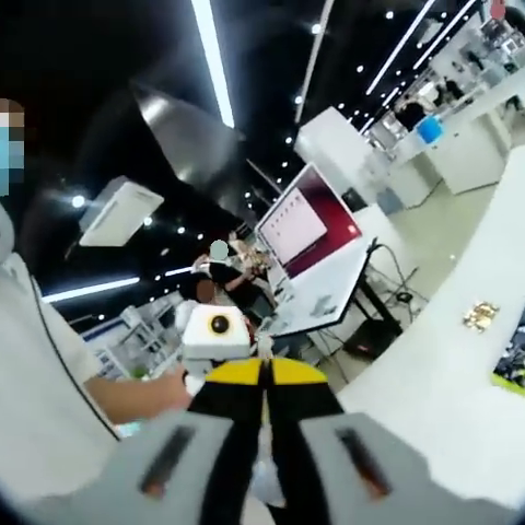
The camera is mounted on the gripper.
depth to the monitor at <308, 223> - 0.639 metres
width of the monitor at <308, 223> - 0.222 metres
